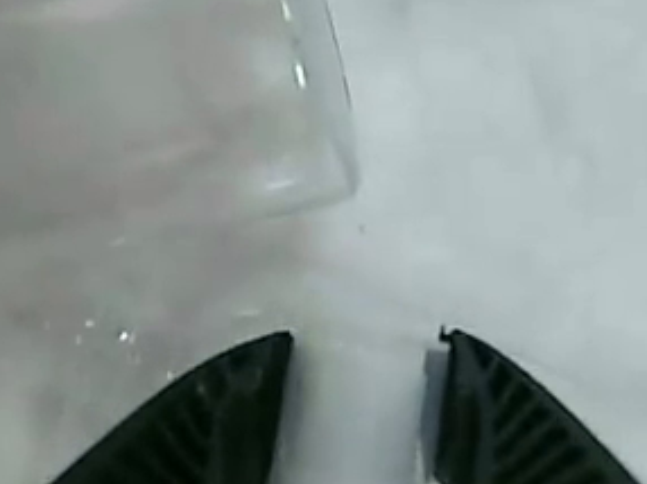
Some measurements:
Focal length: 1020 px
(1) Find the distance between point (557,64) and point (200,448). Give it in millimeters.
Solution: 79 millimeters.
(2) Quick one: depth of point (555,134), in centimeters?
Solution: 15.3 centimeters.
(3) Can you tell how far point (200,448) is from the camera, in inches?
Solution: 4.5 inches.
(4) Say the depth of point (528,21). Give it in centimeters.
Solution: 15.2 centimeters.
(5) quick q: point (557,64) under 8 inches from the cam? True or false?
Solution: True.
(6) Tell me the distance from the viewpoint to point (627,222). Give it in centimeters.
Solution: 15.4 centimeters.
